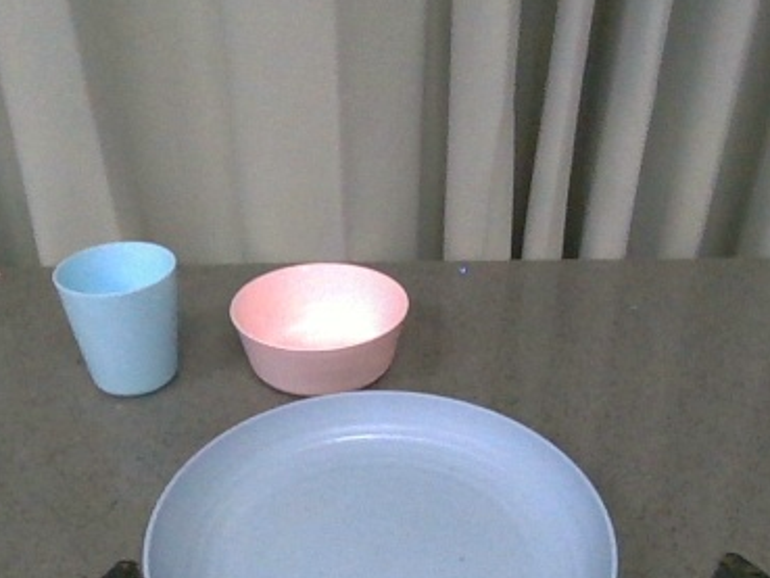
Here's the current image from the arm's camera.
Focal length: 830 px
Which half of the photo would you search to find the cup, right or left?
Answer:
left
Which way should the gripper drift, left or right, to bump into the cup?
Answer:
left
